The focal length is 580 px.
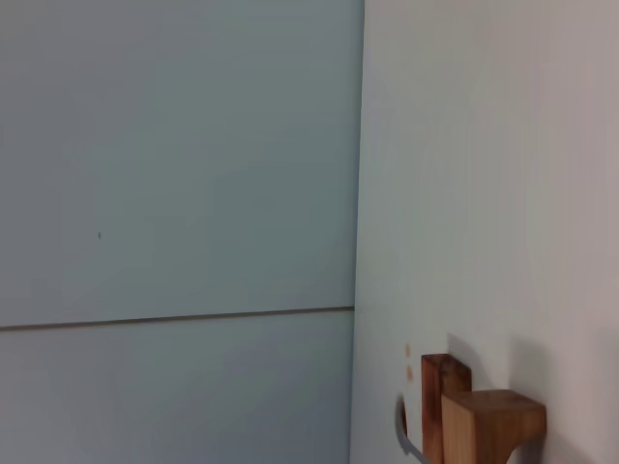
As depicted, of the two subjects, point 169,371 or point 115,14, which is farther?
point 169,371

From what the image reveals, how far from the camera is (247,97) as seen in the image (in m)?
0.466

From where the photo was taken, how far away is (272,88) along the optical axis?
468 mm

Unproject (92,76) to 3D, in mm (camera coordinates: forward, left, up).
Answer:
(442, 167, 117)

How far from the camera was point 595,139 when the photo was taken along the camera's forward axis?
0.188 meters

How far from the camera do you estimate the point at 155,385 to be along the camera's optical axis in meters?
0.506

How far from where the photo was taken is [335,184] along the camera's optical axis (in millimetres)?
497

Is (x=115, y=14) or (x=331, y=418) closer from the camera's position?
(x=115, y=14)

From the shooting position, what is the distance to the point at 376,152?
44.4cm

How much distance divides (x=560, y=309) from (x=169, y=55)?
1.149 feet

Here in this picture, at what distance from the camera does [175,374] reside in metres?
0.508

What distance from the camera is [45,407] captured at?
0.491 metres

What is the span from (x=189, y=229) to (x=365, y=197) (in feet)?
0.482

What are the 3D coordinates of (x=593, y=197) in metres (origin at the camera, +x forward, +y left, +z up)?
(0.190, -0.089, 0.011)

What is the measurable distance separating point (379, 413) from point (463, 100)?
0.270 meters

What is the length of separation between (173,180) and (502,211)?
29.5 centimetres

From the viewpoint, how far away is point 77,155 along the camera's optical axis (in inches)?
17.81

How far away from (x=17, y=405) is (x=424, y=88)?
0.409 m

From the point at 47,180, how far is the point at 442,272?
0.311 m

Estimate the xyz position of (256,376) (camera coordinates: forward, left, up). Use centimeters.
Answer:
(52.4, 5.3, -12.8)
